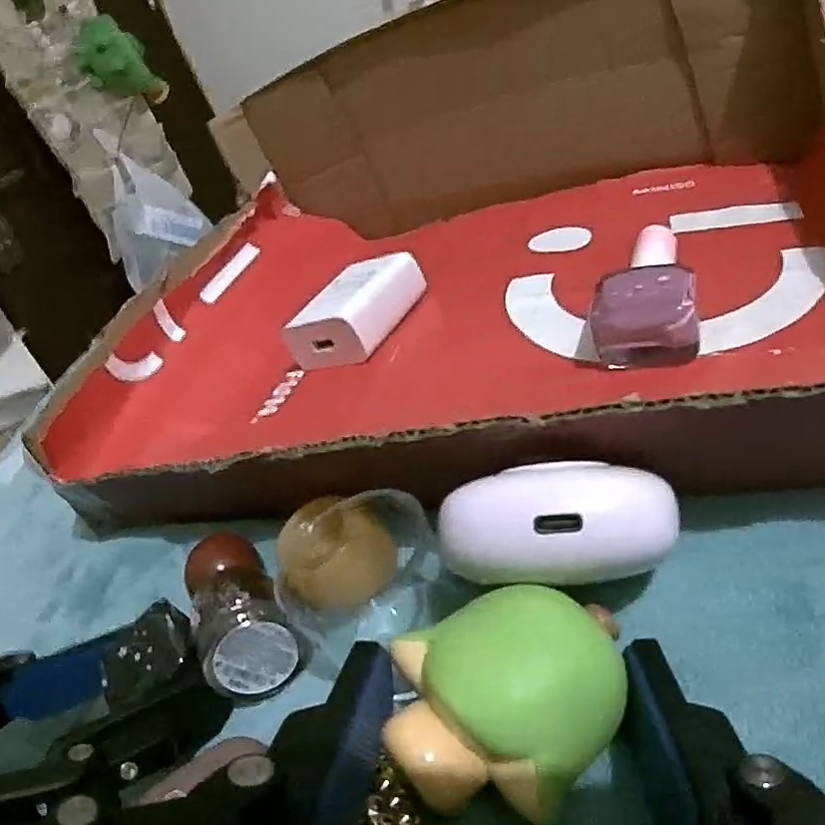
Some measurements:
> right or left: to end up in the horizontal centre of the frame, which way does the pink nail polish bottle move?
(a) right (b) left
b
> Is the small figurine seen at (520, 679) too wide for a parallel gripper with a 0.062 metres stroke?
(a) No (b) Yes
a
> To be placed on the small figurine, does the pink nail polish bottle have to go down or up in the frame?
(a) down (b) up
a
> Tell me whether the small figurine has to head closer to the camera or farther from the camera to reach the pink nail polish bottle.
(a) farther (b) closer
a
